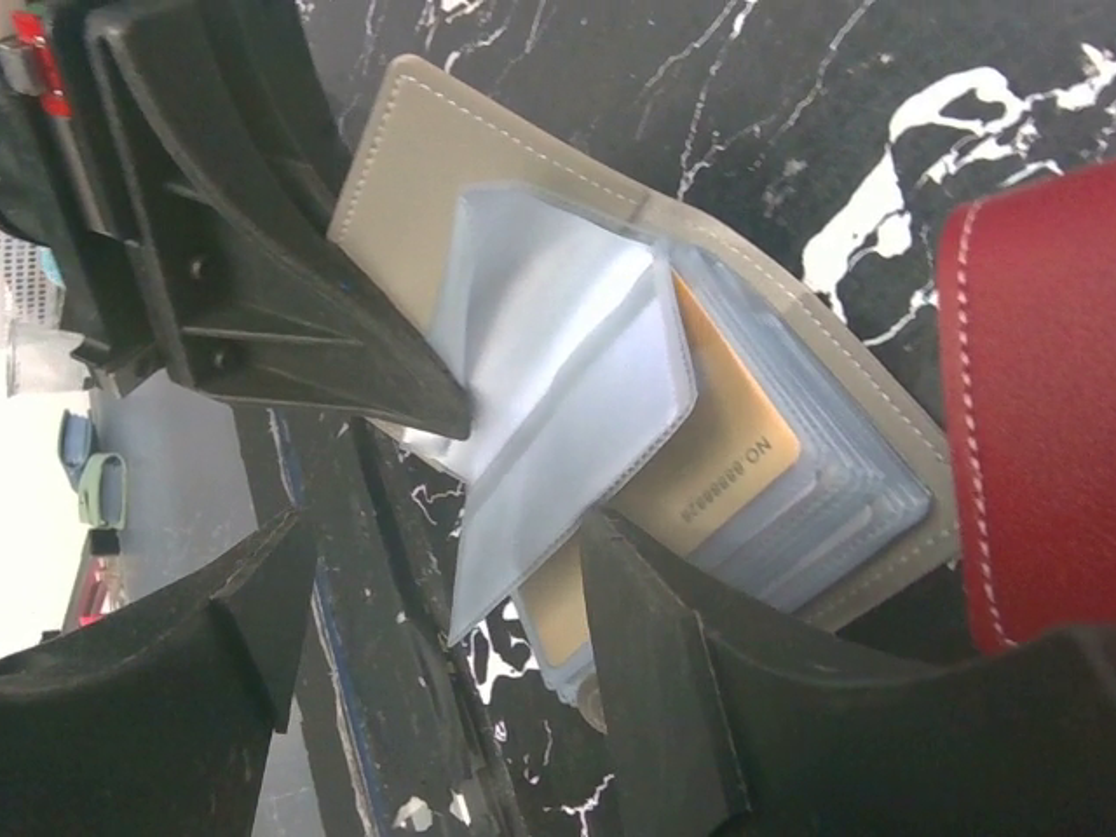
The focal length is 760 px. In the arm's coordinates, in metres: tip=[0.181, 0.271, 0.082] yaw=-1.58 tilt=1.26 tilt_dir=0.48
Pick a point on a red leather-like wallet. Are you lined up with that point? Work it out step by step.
Red leather-like wallet: pixel (1068, 253)
Where the gripper would land if lowered vertically: (534, 522)
Offset right in the image ≈ 0.093 m
Offset up in the image ≈ 0.035 m
Image right, in the arm's axes = (cos(yaw), sin(yaw)) = (cos(-1.58), sin(-1.58)) = (-0.009, -1.000)
Image up, in the arm's axes = (-sin(yaw), cos(yaw)) = (1.000, -0.009)
Move = offset right × image right + offset up × image up = 0.093 × (-0.009, -1.000) + 0.035 × (1.000, -0.009) = (0.034, -0.093) m
New position = tip + move = (0.181, 0.271) + (0.034, -0.093) = (0.215, 0.178) m
Distance to move = √(0.034² + (-0.093)²) = 0.099 m
Lined up (within 0.02 m)? 0.099 ≥ 0.02, so no
